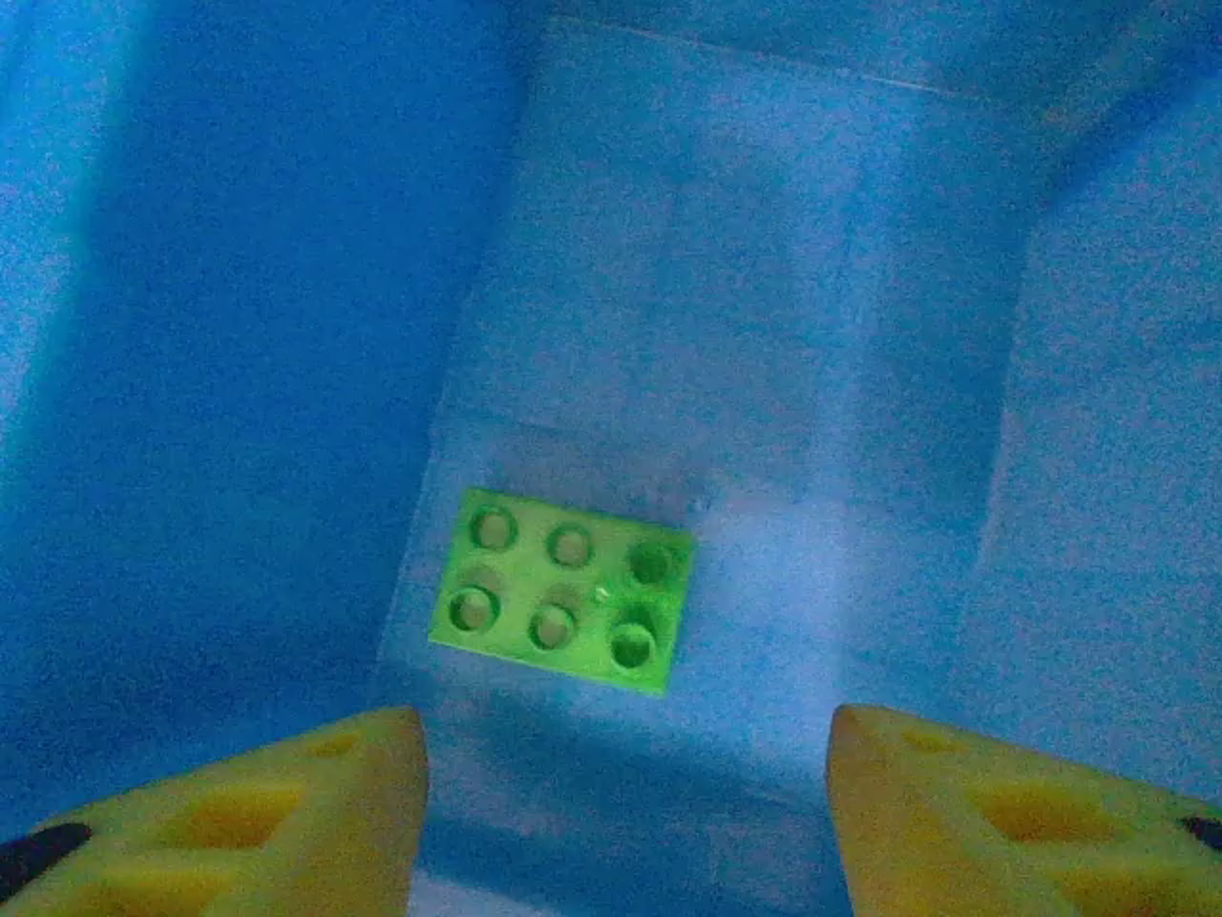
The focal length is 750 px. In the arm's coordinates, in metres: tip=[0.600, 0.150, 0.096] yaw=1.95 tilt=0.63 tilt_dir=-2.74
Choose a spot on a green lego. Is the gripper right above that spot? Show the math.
Green lego: at (548, 587)
Going straight down, the gripper lands at: (628, 693)
Error right in the picture ≈ -0.015 m
Error up in the picture ≈ 0.020 m
Picture right, in the arm's axes = (cos(yaw), sin(yaw)) = (cos(1.95), sin(1.95)) = (-0.370, 0.929)
Picture up, in the arm's axes = (-sin(yaw), cos(yaw)) = (-0.929, -0.370)
Move = error right * picture right + error up * picture up = -0.015 * (-0.370, 0.929) + 0.020 * (-0.929, -0.370) = (-0.013, -0.021) m
Target = tip + move = (0.600, 0.150) + (-0.013, -0.021) = (0.587, 0.129) m
Distance to move = sqrt((-0.013)^2 + (-0.021)^2) = 0.025 m
Lined up (within 0.02 m)? 0.025 >= 0.02, so no
